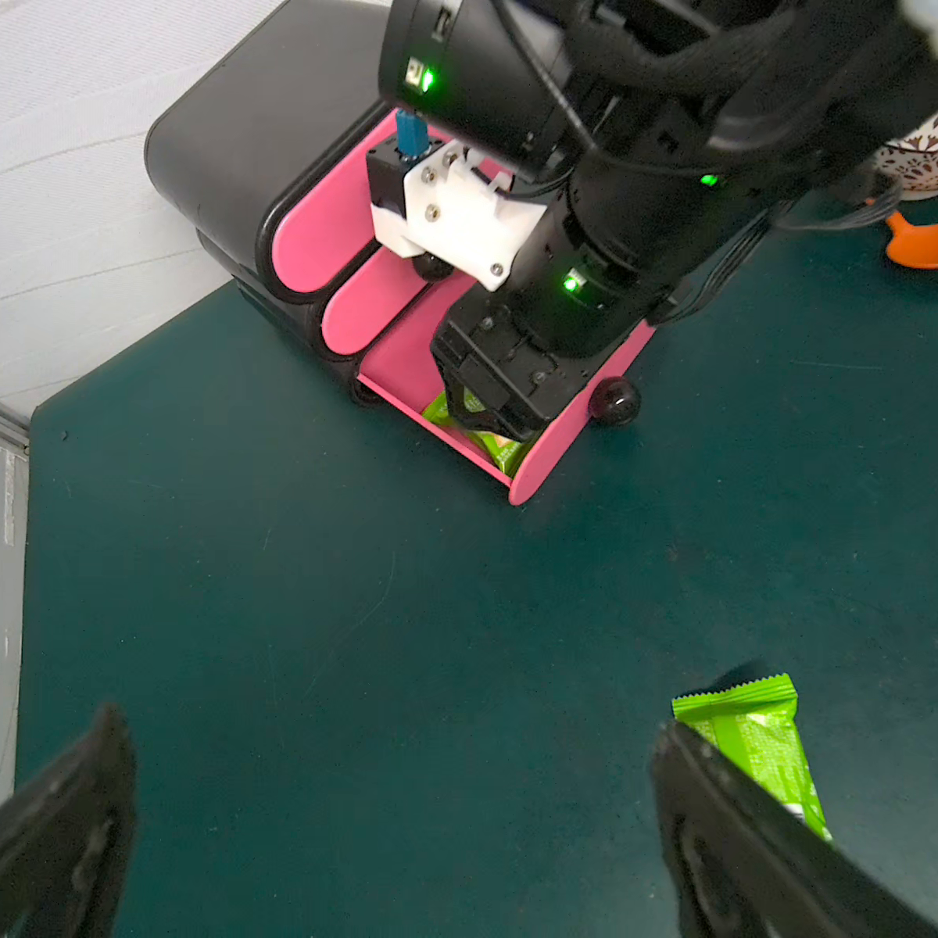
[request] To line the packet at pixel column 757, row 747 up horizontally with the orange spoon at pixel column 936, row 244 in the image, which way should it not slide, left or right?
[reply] Left.
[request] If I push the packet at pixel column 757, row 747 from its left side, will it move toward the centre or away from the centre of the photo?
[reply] Away from the centre.
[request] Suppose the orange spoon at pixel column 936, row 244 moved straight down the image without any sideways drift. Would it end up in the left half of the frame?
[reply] No.
